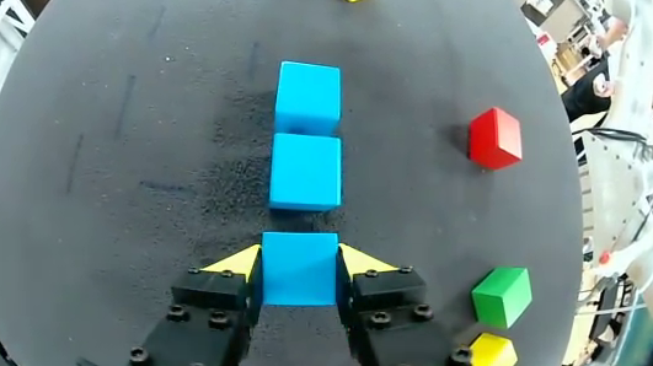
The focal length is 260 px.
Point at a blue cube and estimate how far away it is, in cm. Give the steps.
Pixel: (309, 89)
Opposite edges: (277, 96), (340, 102)
Apparent size = √((340 - 277)² + (102 - 96)²) = 63 px
Physical size ≈ 3.0 cm
Distance = focal length · physical size / apparent size = 260 · 3.0 / 63 = 12.4 cm
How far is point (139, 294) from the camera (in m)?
0.11
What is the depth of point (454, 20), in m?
0.20
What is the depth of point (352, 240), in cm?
13.1
